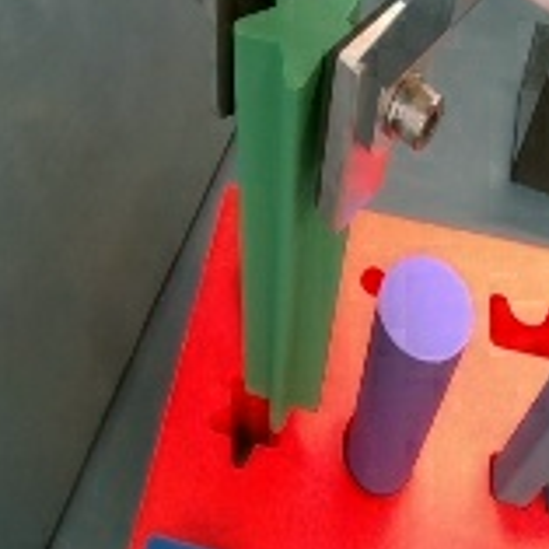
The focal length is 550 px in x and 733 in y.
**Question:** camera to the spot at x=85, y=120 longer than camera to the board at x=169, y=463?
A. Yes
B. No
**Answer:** A

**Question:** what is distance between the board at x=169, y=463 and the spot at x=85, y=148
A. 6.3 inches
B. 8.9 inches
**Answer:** A

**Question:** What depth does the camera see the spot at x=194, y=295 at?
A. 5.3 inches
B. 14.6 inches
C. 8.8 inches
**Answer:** B

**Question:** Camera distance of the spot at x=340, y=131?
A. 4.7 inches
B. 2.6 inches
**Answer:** A

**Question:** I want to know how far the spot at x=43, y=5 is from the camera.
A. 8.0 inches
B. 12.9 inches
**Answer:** B

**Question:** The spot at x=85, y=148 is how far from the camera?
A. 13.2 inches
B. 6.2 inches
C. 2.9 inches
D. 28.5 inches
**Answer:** A

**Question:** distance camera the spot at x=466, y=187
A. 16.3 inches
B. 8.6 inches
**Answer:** A

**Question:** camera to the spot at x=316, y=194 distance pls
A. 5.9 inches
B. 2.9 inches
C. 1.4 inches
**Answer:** A

